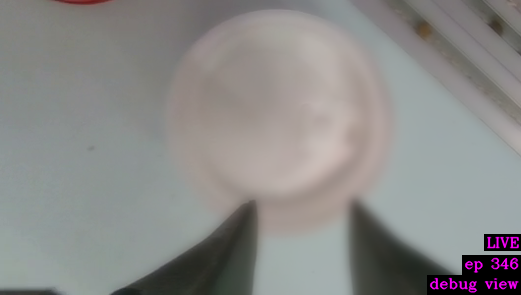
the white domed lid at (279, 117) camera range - 18 cm
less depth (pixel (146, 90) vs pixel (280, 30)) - Pixel (280, 30)
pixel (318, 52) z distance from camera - 17 cm
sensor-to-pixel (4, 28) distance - 23 cm
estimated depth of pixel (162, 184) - 23 cm
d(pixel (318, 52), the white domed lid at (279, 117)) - 3 cm
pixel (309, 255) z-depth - 22 cm
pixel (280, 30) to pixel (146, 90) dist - 8 cm
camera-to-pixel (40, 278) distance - 24 cm
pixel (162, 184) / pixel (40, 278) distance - 9 cm
